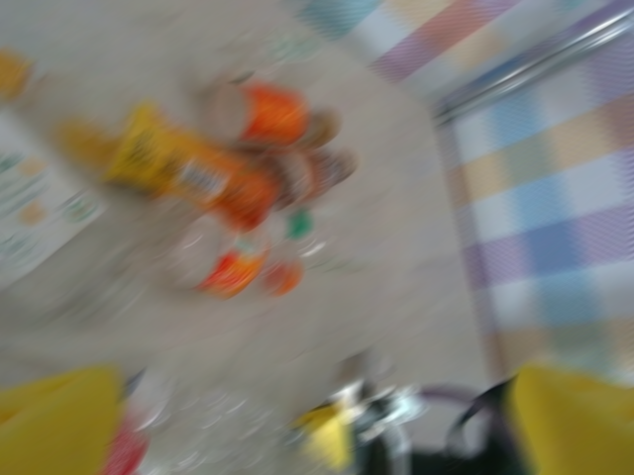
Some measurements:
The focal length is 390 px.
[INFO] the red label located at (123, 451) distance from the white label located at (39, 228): 131mm.
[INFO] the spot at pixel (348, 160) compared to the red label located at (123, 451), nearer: The red label located at (123, 451).
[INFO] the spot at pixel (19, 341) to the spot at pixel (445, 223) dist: 624mm.
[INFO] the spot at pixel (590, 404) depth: 69mm.
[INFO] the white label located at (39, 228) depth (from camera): 215mm.
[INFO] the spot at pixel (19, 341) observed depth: 235mm.
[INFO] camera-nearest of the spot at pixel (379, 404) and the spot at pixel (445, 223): The spot at pixel (379, 404).
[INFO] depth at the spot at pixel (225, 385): 320mm.
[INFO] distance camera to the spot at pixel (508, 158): 762mm.
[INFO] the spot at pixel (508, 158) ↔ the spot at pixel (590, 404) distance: 795mm.
